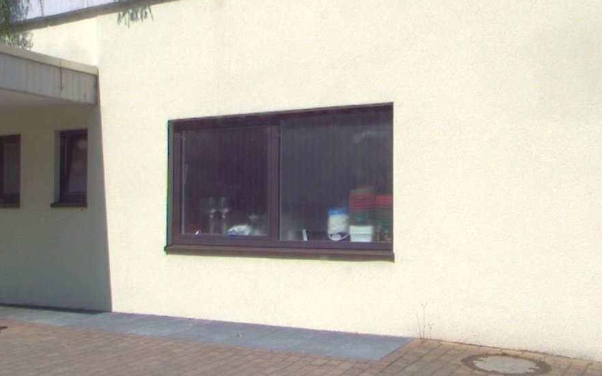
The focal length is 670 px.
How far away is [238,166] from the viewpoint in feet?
37.9

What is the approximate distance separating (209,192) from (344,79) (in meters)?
3.68

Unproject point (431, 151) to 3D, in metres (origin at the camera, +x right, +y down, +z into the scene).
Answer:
(1.31, -0.35, 6.70)

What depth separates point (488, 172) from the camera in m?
6.43

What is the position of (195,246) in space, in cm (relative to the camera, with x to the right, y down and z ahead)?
(-126, 68, 809)

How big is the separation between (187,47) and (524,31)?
3932 millimetres

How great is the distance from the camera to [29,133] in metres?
9.48

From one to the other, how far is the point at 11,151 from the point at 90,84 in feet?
6.46

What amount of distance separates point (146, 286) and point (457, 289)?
393 centimetres

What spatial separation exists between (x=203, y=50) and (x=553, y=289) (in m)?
4.68

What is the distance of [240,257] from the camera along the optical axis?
7.71 meters

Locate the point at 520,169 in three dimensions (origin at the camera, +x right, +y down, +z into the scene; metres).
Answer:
(2.06, -0.16, 6.29)

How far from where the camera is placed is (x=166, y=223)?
826 centimetres

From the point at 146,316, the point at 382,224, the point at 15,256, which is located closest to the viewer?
the point at 382,224

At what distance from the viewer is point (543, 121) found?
6231 millimetres

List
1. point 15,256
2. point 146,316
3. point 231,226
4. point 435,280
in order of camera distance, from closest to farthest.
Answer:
1. point 435,280
2. point 146,316
3. point 231,226
4. point 15,256

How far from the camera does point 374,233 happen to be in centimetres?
718

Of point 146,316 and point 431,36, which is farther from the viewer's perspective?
point 146,316

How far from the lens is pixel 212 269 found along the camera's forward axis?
25.9 feet

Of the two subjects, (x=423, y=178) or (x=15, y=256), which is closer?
(x=423, y=178)

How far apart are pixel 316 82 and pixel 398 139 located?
1.13 m

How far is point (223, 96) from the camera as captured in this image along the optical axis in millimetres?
7884

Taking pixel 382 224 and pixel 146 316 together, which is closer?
pixel 382 224
